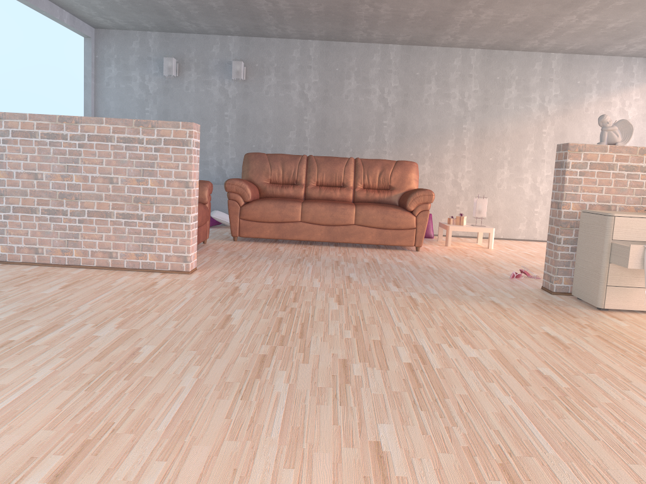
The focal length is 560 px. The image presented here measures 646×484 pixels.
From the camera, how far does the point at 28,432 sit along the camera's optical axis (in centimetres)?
156

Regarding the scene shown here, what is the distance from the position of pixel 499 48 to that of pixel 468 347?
5687 millimetres

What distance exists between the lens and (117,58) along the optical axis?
24.1 feet

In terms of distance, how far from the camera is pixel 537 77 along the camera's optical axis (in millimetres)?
7299

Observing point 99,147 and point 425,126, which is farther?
point 425,126

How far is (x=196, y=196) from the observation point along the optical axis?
4031 millimetres

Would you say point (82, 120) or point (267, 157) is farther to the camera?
point (267, 157)

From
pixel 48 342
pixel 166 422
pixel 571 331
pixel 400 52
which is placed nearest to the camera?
pixel 166 422

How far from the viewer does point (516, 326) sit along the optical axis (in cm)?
300

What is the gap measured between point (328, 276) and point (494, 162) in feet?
13.7

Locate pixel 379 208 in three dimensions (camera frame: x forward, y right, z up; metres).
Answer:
(5.80, 0.59, 0.34)

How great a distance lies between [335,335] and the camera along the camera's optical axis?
2650 mm

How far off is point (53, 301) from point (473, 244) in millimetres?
5053

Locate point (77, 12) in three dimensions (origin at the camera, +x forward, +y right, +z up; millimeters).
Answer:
(6536, -2863, 2687)

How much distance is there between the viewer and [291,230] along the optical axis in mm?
5829

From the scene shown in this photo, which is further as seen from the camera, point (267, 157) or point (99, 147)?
point (267, 157)

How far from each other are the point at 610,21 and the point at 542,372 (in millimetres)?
4921

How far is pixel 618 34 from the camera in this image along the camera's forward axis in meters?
6.22

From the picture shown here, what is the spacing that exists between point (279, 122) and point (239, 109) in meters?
0.55

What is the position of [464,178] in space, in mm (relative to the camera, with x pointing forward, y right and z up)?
(7467, 1890, 855)

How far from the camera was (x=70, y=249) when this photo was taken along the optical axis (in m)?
3.94

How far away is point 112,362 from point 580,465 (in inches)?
64.1

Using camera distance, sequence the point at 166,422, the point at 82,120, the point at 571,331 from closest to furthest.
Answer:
the point at 166,422
the point at 571,331
the point at 82,120
